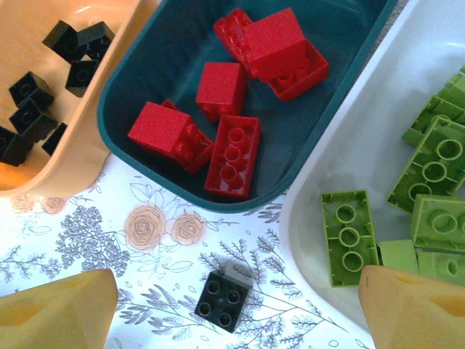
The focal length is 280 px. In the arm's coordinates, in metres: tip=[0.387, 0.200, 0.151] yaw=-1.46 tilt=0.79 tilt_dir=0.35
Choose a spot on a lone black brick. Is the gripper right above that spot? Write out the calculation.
Lone black brick: pixel (224, 299)
Spot straight below the gripper: (277, 274)
Error right in the picture ≈ -0.037 m
Error up in the picture ≈ -0.016 m
Picture right, in the arm's axes = (cos(yaw), sin(yaw)) = (cos(-1.46), sin(-1.46)) = (0.111, -0.994)
Picture up, in the arm's axes = (-sin(yaw), cos(yaw)) = (0.994, 0.111)
Move = error right × picture right + error up × picture up = -0.037 × (0.111, -0.994) + (-0.016) × (0.994, 0.111) = (-0.020, 0.035) m
Goal = tip + move = (0.387, 0.200) + (-0.020, 0.035) = (0.367, 0.235) m
Length of the move = √((-0.020)² + 0.035²) = 0.040 m
Lined up (within 0.02 m)? 0.040 ≥ 0.02, so no
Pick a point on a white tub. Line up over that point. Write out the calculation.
White tub: pixel (378, 123)
Spot straight below the gripper: (277, 274)
Error right in the picture ≈ 0.089 m
Error up in the picture ≈ 0.112 m
Picture right, in the arm's axes = (cos(yaw), sin(yaw)) = (cos(-1.46), sin(-1.46)) = (0.111, -0.994)
Picture up, in the arm's axes = (-sin(yaw), cos(yaw)) = (0.994, 0.111)
Move = error right × picture right + error up × picture up = 0.089 × (0.111, -0.994) + 0.112 × (0.994, 0.111) = (0.121, -0.076) m
Goal = tip + move = (0.387, 0.200) + (0.121, -0.076) = (0.508, 0.124) m
Length of the move = √(0.121² + (-0.076)²) = 0.143 m
Already lined up (within 0.02 m)? 0.143 ≥ 0.02, so no
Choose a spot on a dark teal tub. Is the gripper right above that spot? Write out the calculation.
Dark teal tub: pixel (175, 43)
Spot straight below the gripper: (277, 274)
Error right in the picture ≈ -0.073 m
Error up in the picture ≈ 0.196 m
Picture right, in the arm's axes = (cos(yaw), sin(yaw)) = (cos(-1.46), sin(-1.46)) = (0.111, -0.994)
Picture up, in the arm's axes = (-sin(yaw), cos(yaw)) = (0.994, 0.111)
Move = error right × picture right + error up × picture up = -0.073 × (0.111, -0.994) + 0.196 × (0.994, 0.111) = (0.187, 0.094) m
Goal = tip + move = (0.387, 0.200) + (0.187, 0.094) = (0.574, 0.294) m
Length of the move = √(0.187² + 0.094²) = 0.209 m
Lined up (within 0.02 m)? 0.209 ≥ 0.02, so no
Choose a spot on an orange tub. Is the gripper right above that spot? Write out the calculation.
Orange tub: pixel (73, 182)
Spot straight below the gripper: (277, 274)
Error right in the picture ≈ -0.170 m
Error up in the picture ≈ 0.079 m
Picture right, in the arm's axes = (cos(yaw), sin(yaw)) = (cos(-1.46), sin(-1.46)) = (0.111, -0.994)
Picture up, in the arm's axes = (-sin(yaw), cos(yaw)) = (0.994, 0.111)
Move = error right × picture right + error up × picture up = -0.170 × (0.111, -0.994) + 0.079 × (0.994, 0.111) = (0.060, 0.178) m
Goal = tip + move = (0.387, 0.200) + (0.060, 0.178) = (0.447, 0.378) m
Length of the move = √(0.060² + 0.178²) = 0.188 m
Lined up (within 0.02 m)? 0.188 ≥ 0.02, so no
